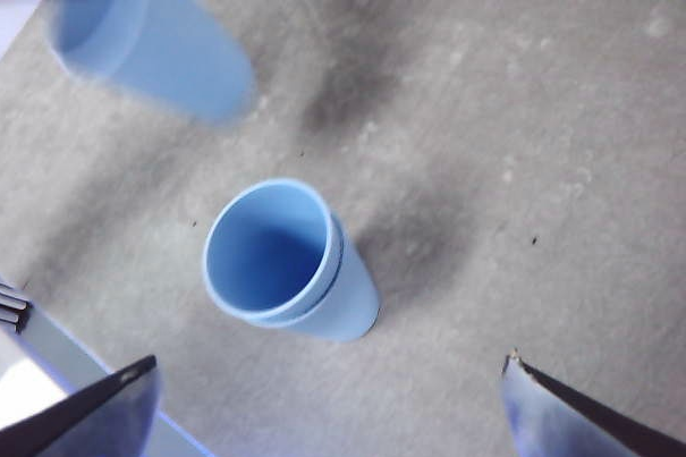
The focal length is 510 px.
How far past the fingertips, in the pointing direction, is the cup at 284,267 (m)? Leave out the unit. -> 0.230
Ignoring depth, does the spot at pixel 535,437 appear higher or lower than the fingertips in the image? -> lower
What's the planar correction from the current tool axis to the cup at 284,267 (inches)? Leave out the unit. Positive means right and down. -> -1.4, 2.3
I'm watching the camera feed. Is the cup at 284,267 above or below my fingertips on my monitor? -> above
